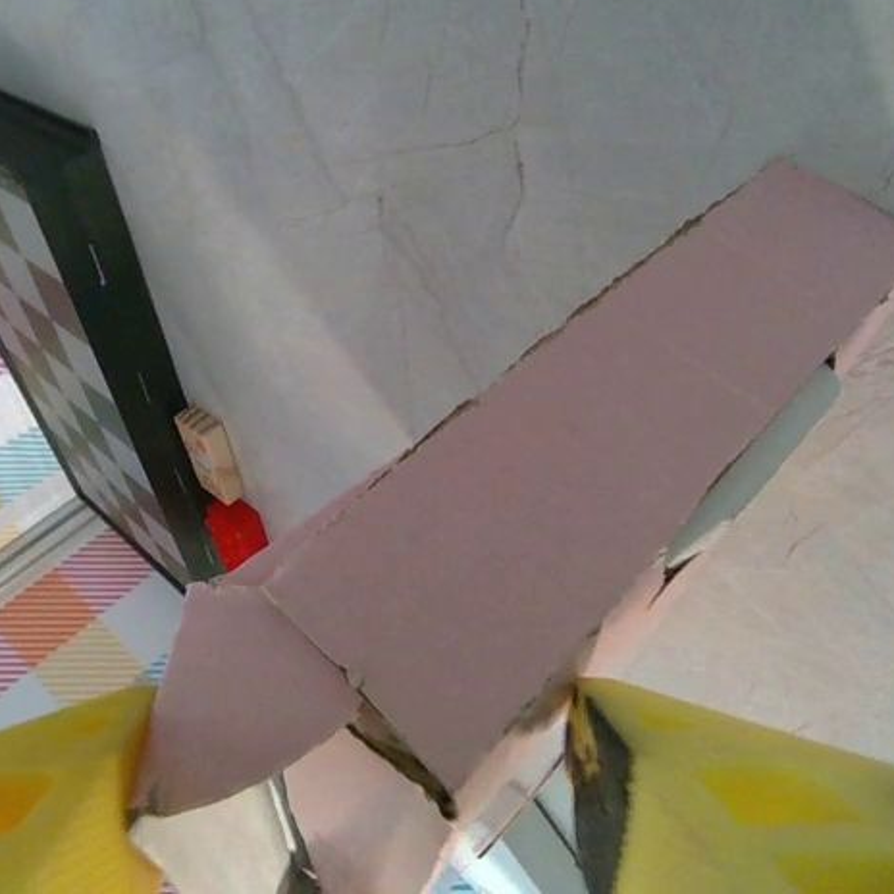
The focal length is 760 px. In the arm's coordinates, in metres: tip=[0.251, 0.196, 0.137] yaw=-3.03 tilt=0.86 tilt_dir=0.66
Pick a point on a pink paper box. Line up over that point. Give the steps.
Pink paper box: pixel (432, 596)
Spot straight below the gripper: (369, 719)
Offset right in the picture ≈ -0.003 m
Offset up in the picture ≈ 0.012 m
Picture right, in the arm's axes = (cos(yaw), sin(yaw)) = (cos(-3.03), sin(-3.03)) = (-0.994, -0.111)
Picture up, in the arm's axes = (-sin(yaw), cos(yaw)) = (0.111, -0.994)
Move = offset right · picture right + offset up · picture up = -0.003 · (-0.994, -0.111) + 0.012 · (0.111, -0.994) = (0.004, -0.012) m
Goal = tip + move = (0.251, 0.196) + (0.004, -0.012) = (0.255, 0.184) m
Distance to move = √(0.004² + (-0.012)²) = 0.013 m
Lined up before the move (within 0.02 m)? 0.013 < 0.02, so yes
